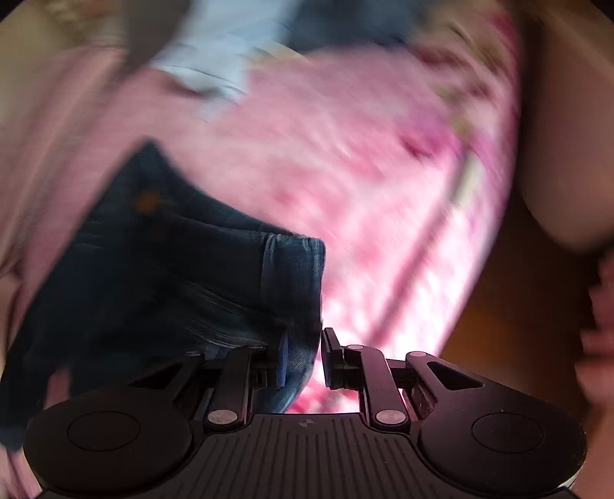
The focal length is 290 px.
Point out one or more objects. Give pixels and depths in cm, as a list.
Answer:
- pale blue garment [207, 57]: 28.3 cm
- dark floor [499, 307]: 53.8 cm

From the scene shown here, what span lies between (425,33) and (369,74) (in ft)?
0.292

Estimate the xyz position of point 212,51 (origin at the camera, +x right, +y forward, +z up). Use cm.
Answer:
(-12.1, 27.9, 27.7)

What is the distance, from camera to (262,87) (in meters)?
0.307

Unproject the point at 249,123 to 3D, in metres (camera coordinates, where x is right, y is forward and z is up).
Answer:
(-0.065, 0.296, 0.164)

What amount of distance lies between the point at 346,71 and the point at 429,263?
9.13 inches

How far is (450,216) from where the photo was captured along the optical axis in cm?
19.2

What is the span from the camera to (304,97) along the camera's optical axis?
276 millimetres

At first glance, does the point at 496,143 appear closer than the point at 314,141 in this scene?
Yes

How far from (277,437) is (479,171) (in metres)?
0.232

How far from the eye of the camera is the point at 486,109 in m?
0.196

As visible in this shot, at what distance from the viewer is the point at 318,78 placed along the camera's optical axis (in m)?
0.278

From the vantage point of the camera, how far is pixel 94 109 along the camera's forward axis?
1.706ft

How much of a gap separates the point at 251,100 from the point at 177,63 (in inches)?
5.45

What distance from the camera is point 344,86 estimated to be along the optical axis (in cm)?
25.9

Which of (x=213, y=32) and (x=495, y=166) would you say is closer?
(x=495, y=166)

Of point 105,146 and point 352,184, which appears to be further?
point 105,146

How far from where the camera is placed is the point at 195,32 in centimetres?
28.5
